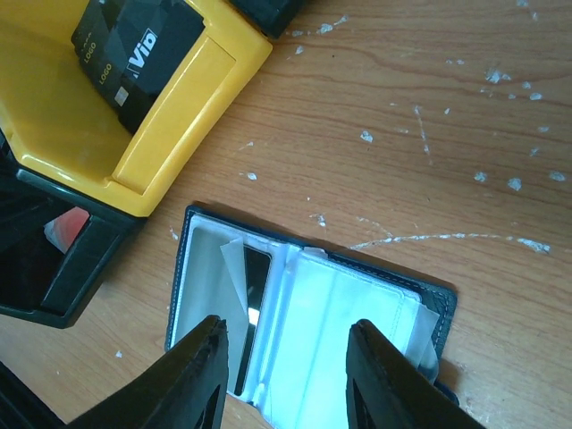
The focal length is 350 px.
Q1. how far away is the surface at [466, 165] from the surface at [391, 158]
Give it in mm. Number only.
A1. 31

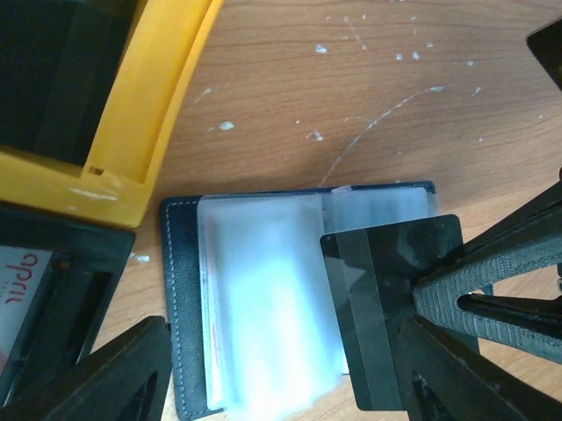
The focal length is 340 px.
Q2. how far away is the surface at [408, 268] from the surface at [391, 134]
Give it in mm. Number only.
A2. 94

